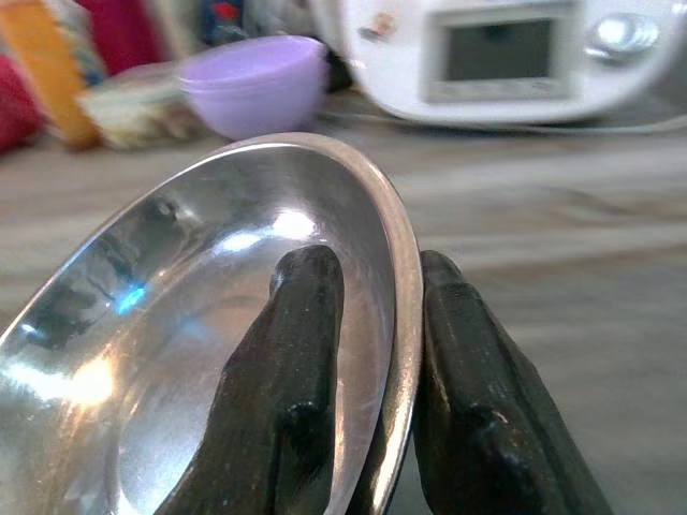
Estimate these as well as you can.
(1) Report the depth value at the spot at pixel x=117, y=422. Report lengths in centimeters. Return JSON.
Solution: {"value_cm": 15.6}
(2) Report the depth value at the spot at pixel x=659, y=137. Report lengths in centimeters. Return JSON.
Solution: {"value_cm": 30.7}
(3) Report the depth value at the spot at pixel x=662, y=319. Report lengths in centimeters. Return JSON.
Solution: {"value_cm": 17.7}
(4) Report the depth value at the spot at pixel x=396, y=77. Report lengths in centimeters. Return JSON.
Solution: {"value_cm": 36.5}
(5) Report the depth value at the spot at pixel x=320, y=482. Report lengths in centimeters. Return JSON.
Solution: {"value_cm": 6.3}
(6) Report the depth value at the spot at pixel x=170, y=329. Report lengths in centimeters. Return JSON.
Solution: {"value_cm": 17.5}
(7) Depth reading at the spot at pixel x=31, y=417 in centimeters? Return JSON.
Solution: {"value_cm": 15.8}
